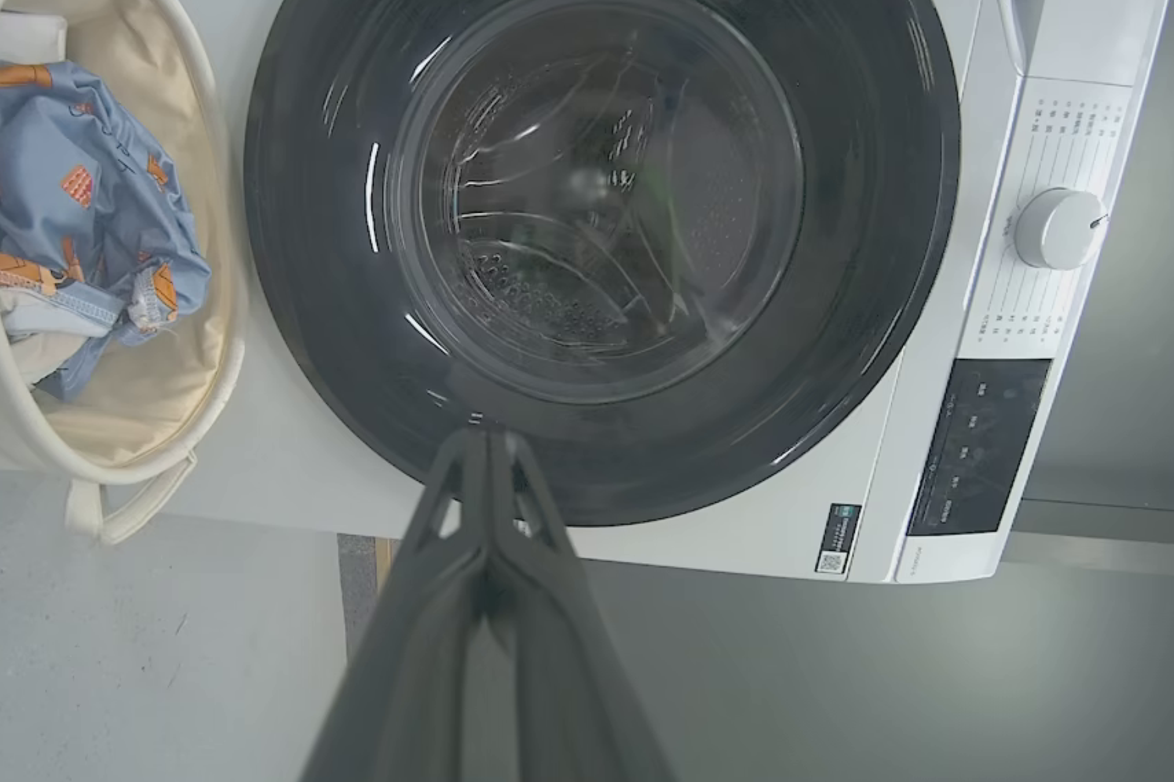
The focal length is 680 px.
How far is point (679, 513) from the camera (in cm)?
49.2
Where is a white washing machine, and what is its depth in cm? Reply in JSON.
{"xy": [872, 496], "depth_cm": 52.1}
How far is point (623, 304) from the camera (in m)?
0.525
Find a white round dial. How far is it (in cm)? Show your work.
Pixel: (1061, 224)
Endpoints: (1016, 221), (1102, 236)
Size in pixels = sqrt((1102 - 1016)**2 + (236 - 221)**2) = 87 px
Actual size ~ 5.2 cm
Distance = focal length * actual size / size in pixels = 680 * 5.2 / 87 = 40.6 cm
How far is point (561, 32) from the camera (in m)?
0.475
